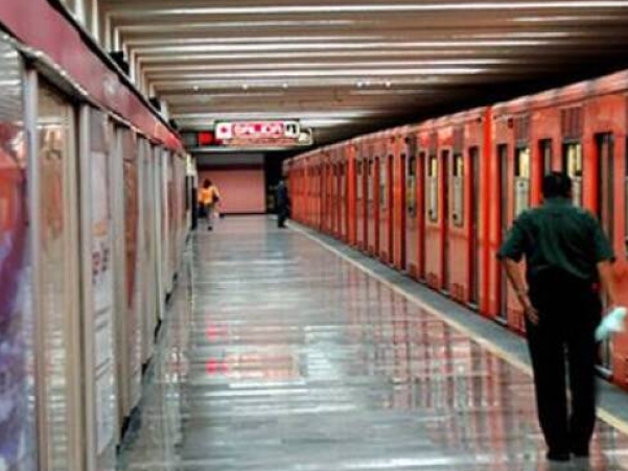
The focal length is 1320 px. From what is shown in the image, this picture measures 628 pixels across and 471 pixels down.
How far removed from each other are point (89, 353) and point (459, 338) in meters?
7.66

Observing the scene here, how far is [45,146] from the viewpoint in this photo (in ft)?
15.9

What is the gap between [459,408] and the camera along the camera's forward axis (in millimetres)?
9179

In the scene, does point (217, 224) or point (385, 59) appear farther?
point (217, 224)

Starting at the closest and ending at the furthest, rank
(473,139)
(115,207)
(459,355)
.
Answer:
(115,207) < (459,355) < (473,139)

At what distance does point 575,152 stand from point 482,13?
1689 mm

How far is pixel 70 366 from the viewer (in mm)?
5763

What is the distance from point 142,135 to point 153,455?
4268 millimetres

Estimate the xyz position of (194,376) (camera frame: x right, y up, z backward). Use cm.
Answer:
(-99, -117, -1103)

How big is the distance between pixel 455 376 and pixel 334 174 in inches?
974

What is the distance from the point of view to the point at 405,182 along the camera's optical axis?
2217 centimetres

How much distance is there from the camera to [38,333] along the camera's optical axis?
4407 millimetres

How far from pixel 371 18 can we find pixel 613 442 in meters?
5.49

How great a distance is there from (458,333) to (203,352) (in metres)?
2.81

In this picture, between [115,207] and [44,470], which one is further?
[115,207]

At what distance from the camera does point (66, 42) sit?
16.9ft

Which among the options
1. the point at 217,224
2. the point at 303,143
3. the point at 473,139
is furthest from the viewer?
the point at 217,224

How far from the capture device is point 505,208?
14306 mm

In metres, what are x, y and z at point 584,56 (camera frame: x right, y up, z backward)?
(3.51, 2.31, -16.98)

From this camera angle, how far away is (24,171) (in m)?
4.05

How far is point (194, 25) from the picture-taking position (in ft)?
40.6

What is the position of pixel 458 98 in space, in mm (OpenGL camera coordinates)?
(2818, 2676, -25700)

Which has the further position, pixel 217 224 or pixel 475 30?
pixel 217 224
